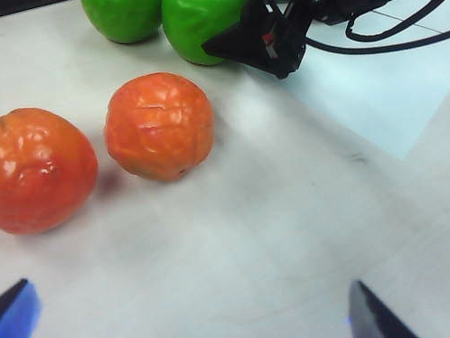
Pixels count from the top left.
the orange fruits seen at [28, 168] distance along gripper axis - 12.0 cm
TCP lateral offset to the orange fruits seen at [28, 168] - Left: 10.3 cm
